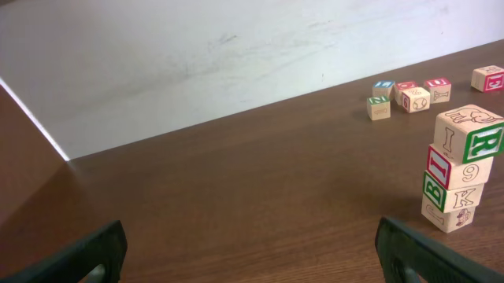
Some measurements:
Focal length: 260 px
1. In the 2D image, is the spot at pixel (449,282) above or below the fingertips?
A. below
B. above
A.
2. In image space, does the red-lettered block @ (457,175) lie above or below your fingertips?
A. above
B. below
A.
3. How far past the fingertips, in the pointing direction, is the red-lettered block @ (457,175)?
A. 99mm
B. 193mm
A.
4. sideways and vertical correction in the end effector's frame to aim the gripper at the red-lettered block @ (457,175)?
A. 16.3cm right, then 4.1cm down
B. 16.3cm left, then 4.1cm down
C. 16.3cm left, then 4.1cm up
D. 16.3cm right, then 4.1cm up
A.
